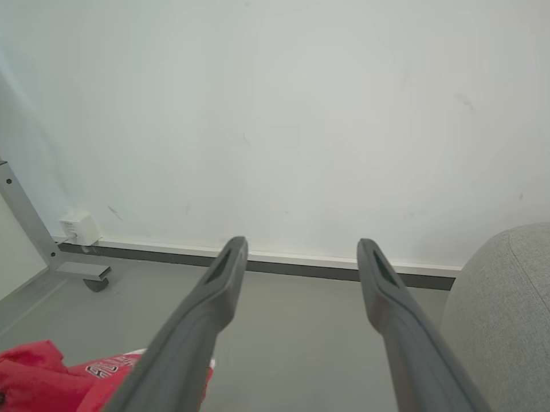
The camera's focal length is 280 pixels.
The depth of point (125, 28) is 60.6 centimetres.
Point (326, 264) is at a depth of 70.1 centimetres.
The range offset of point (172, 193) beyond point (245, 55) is 21.8 centimetres.
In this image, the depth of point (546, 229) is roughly 28.1 centimetres.
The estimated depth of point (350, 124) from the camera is 54.2 centimetres.
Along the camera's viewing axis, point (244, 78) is 57.1 centimetres out.
